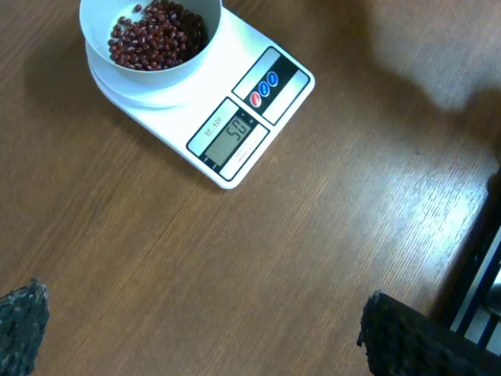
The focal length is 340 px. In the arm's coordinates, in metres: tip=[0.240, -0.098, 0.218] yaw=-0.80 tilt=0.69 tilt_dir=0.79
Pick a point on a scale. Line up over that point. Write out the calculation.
Scale: at (217, 115)
Where the gripper would land: (211, 280)
Gap right in the image ≈ 0.004 m
Gap up in the image ≈ 0.156 m
Image right, in the arm's axes = (cos(yaw), sin(yaw)) = (cos(-0.80), sin(-0.80)) = (0.697, -0.717)
Image up, in the arm's axes = (-sin(yaw), cos(yaw)) = (0.717, 0.697)
Move = gap right × image right + gap up × image up = 0.004 × (0.697, -0.717) + 0.156 × (0.717, 0.697) = (0.115, 0.106) m
Target = tip + move = (0.240, -0.098) + (0.115, 0.106) = (0.355, 0.008) m
Distance to move = √(0.115² + 0.106²) = 0.156 m
Lined up before moving (within 0.02 m)? 0.156 ≥ 0.02, so no
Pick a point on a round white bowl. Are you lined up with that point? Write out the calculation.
Round white bowl: at (166, 76)
Where the gripper would land: (211, 280)
Gap right in the image ≈ -0.040 m
Gap up in the image ≈ 0.170 m
Image right, in the arm's axes = (cos(yaw), sin(yaw)) = (cos(-0.80), sin(-0.80)) = (0.697, -0.717)
Image up, in the arm's axes = (-sin(yaw), cos(yaw)) = (0.717, 0.697)
Move = gap right × image right + gap up × image up = -0.040 × (0.697, -0.717) + 0.170 × (0.717, 0.697) = (0.094, 0.147) m
Target = tip + move = (0.240, -0.098) + (0.094, 0.147) = (0.334, 0.049) m
Distance to move = √(0.094² + 0.147²) = 0.174 m
Lined up (within 0.02 m)? 0.174 ≥ 0.02, so no
